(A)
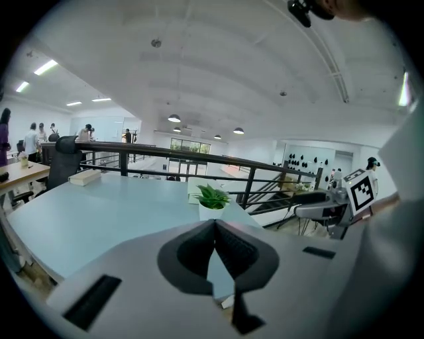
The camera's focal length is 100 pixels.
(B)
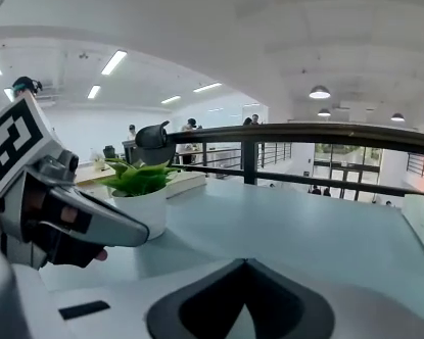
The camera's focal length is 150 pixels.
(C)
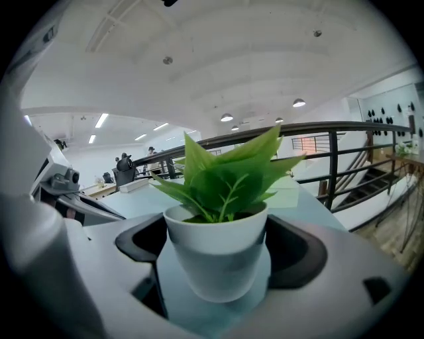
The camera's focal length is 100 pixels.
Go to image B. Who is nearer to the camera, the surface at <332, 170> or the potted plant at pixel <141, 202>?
The potted plant at pixel <141, 202>.
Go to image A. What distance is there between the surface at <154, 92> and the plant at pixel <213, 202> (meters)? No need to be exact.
5.4 m.
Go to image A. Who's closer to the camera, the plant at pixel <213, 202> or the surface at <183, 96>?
The plant at pixel <213, 202>.
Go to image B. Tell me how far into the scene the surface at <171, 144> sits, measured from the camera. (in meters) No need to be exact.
0.9 m.
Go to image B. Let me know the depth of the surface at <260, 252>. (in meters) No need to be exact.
0.2 m.
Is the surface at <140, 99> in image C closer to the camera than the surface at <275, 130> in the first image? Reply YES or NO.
YES.
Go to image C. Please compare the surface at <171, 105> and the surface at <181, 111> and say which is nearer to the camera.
The surface at <171, 105>.
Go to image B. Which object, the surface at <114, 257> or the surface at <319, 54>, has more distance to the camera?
The surface at <319, 54>.
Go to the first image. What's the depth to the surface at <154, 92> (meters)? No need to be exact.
3.5 m.
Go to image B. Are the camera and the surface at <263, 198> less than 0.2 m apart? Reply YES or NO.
NO.
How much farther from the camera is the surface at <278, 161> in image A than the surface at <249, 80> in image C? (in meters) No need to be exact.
1.9 m.
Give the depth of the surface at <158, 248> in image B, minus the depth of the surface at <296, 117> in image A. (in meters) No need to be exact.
-2.6 m.
